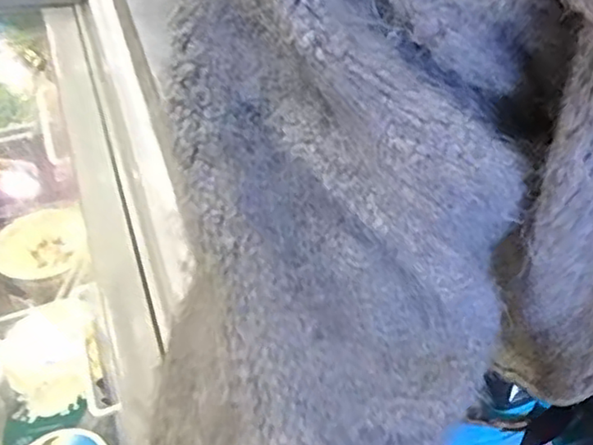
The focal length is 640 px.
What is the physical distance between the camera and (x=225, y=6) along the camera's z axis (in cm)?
25.5

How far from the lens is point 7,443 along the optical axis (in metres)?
0.57

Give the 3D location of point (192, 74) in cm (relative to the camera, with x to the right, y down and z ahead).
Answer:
(-3.4, -5.2, 25.0)

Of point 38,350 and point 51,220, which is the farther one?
point 51,220

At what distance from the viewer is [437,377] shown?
0.905ft

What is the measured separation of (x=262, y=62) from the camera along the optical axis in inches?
10.15

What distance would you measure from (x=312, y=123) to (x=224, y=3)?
0.176ft

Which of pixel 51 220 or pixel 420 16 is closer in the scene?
pixel 420 16

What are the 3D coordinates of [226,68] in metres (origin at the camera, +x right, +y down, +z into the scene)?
(-0.023, -0.056, 0.256)

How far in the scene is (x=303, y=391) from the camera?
22.9 cm

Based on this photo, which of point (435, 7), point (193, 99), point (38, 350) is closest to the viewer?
point (435, 7)

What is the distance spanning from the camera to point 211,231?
237mm

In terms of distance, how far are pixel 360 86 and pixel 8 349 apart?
0.51 m

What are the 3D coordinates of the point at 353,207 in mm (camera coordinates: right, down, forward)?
(22, -5, 241)

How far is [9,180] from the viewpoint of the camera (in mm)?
851

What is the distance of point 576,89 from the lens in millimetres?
191

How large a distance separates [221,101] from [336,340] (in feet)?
0.32

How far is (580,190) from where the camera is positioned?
0.21m

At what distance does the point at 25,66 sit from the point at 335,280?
32.91 inches

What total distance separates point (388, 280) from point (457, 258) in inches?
1.44

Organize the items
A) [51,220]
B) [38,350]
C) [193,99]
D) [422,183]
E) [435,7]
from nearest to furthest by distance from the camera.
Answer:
1. [435,7]
2. [422,183]
3. [193,99]
4. [38,350]
5. [51,220]

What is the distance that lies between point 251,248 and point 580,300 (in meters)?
0.14
